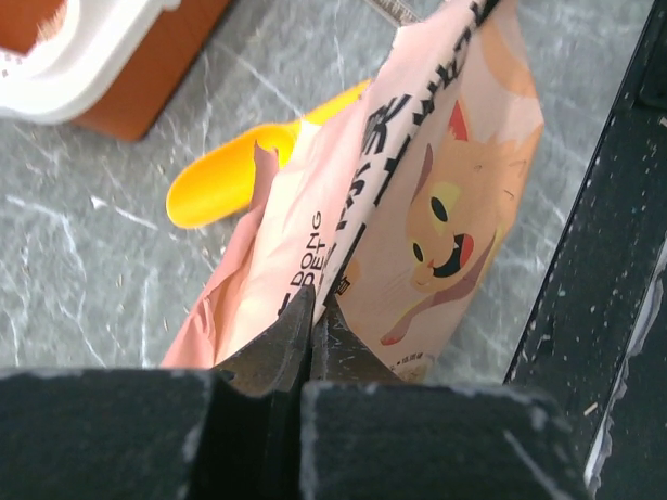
hey which is further back, point column 530, row 119 or point column 230, row 218
Tell me briefly.
Answer: Point column 230, row 218.
Compare the depth of point column 268, row 129 and point column 235, row 25; which is closer to the camera? Tell me briefly.
Answer: It looks like point column 268, row 129 is nearer.
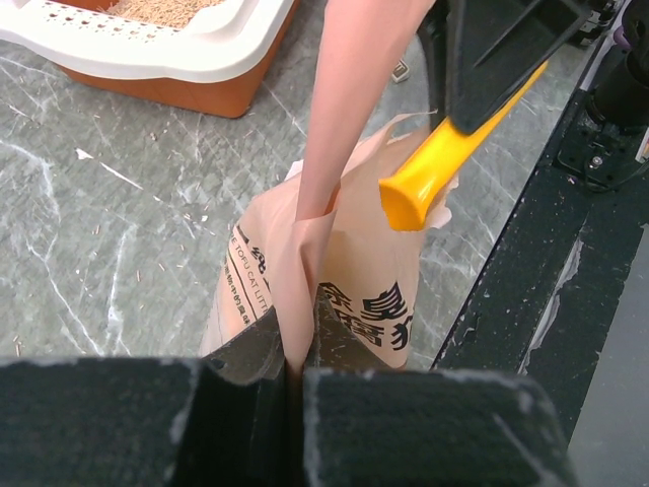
hey which is further back, point column 98, row 183 or point column 120, row 37
Tell me briefly.
Answer: Point column 98, row 183.
Compare the depth of point column 556, row 88 and point column 76, row 464; which is closer to the camera? Tell me briefly.
Answer: It looks like point column 76, row 464 is nearer.
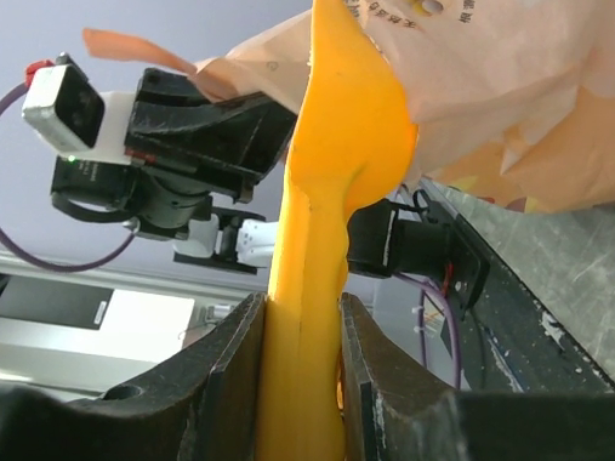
hey which is further back, point column 573, row 239 or point column 366, row 140
Tell me briefly.
Answer: Point column 573, row 239.
Compare the depth of point column 265, row 420 and point column 614, row 301; which is closer to the camera? Tell me briefly.
Answer: It looks like point column 265, row 420 is nearer.
